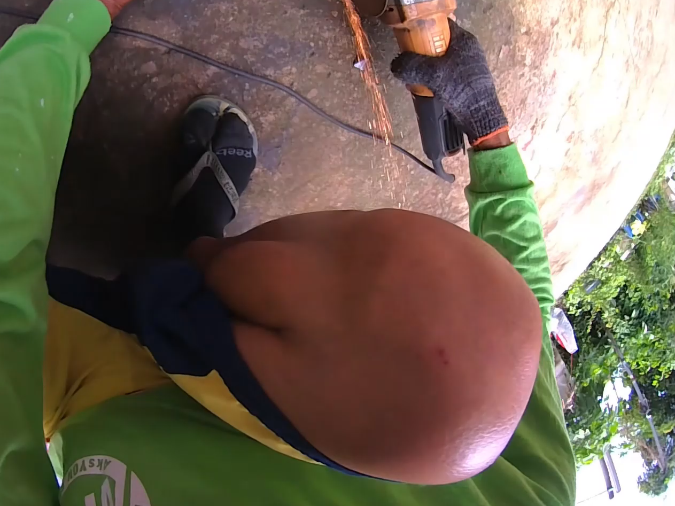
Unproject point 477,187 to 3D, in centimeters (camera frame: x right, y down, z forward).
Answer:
(15.3, -6.8, 32.7)

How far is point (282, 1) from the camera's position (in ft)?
0.909

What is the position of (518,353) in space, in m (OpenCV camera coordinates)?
(0.067, 0.035, 0.102)

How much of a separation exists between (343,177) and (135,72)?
1.126 feet

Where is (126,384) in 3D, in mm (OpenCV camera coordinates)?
(-183, 123, 233)

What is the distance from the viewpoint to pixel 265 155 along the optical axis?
422mm

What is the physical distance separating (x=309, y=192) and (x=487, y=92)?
316 millimetres

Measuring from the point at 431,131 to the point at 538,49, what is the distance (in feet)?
1.338

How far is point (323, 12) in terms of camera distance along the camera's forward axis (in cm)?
30.4

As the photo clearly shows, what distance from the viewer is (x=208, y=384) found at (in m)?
0.146

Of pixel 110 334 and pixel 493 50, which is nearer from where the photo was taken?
pixel 110 334

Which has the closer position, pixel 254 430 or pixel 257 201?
pixel 254 430

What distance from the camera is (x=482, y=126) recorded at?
0.280m

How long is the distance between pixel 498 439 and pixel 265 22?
39.0 centimetres

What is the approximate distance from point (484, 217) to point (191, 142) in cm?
33.3

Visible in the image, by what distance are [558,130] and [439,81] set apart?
0.681 metres

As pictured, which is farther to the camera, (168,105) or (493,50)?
(493,50)

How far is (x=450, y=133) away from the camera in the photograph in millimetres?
342

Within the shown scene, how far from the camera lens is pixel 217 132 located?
336 millimetres

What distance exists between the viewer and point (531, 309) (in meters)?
0.109

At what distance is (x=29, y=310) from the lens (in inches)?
5.14

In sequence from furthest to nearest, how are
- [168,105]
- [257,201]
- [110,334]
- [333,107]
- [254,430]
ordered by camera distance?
[257,201] → [333,107] → [168,105] → [110,334] → [254,430]

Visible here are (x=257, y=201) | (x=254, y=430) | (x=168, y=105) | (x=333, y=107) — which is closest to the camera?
(x=254, y=430)
